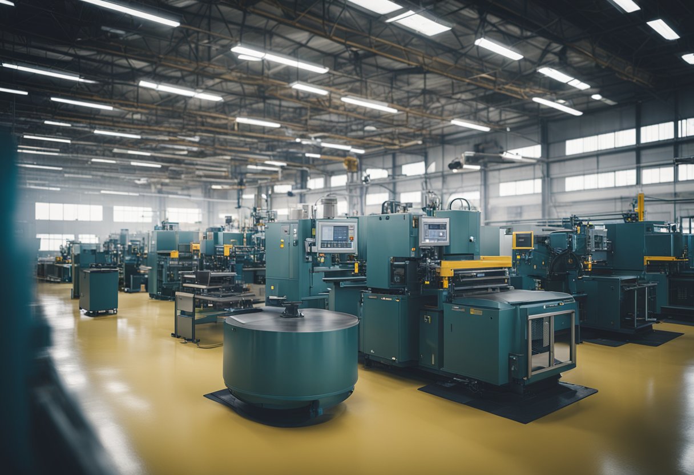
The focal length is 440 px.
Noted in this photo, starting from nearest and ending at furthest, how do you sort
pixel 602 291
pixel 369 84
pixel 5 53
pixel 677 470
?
pixel 677 470
pixel 602 291
pixel 5 53
pixel 369 84

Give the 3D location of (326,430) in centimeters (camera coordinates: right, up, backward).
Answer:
(-17, -163, -373)

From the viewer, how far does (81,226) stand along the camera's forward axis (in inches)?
938

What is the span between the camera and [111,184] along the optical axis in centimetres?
2438

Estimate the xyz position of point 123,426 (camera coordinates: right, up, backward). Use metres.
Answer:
(-1.90, -1.61, -3.75)

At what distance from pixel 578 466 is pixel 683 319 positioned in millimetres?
8640

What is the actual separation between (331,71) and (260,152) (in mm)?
8046

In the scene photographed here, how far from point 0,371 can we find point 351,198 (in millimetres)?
19489

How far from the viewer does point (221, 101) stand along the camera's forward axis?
47.5 feet

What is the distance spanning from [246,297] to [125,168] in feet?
61.3

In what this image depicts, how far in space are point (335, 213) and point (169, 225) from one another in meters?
7.66

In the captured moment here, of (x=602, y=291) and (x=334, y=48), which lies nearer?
(x=602, y=291)

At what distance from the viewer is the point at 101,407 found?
418cm

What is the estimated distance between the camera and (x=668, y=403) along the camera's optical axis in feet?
14.5

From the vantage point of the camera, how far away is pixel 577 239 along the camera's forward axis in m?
7.61

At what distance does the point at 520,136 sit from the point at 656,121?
399cm

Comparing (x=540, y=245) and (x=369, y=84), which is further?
(x=369, y=84)

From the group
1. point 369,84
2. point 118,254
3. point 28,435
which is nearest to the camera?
point 28,435

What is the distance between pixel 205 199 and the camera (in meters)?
25.0

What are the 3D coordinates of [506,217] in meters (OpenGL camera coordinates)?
(5.78, 0.73, -15.94)

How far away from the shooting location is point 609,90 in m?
13.1

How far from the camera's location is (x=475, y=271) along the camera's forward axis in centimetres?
496

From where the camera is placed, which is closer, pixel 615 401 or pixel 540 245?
pixel 615 401
